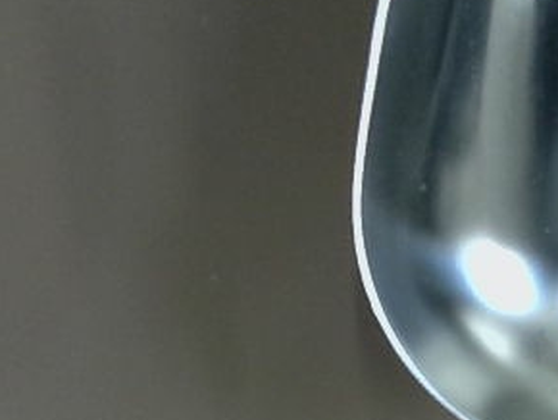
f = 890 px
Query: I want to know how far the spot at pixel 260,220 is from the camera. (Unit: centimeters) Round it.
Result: Around 21 cm.
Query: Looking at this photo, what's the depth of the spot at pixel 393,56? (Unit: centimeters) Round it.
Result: The depth is 15 cm.
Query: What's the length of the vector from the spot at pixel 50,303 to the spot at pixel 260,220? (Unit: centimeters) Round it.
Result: approx 6 cm
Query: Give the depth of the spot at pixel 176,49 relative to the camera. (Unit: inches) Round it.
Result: It's about 8 in away.
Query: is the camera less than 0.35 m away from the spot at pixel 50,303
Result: Yes.
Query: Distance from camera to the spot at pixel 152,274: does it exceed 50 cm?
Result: No.
